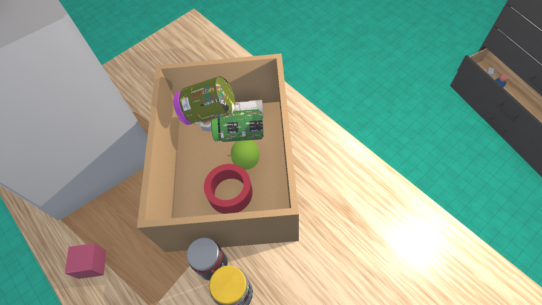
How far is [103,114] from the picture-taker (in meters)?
0.749

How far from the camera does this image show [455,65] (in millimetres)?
2201

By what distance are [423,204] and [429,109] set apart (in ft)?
4.465

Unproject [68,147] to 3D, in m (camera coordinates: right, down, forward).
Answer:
(-0.408, -0.010, 0.753)

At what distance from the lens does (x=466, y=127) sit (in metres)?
1.991

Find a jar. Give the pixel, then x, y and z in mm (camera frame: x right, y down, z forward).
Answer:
(205, 257), at (-126, 203, 727)

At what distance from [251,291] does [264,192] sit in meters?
0.231

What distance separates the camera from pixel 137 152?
89.4cm

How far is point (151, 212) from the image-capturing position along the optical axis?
0.739m

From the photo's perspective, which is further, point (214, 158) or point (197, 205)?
point (214, 158)

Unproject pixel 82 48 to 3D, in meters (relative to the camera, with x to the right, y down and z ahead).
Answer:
(-0.314, -0.174, 0.625)

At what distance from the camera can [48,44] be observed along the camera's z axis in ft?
1.923

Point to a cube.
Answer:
[85,261]

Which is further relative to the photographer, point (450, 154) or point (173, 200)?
point (450, 154)

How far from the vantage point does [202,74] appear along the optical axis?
911 mm

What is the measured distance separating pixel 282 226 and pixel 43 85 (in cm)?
49.2

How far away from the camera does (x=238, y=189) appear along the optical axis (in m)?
0.901

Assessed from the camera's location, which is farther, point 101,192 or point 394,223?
point 101,192

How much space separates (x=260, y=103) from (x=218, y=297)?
486 millimetres
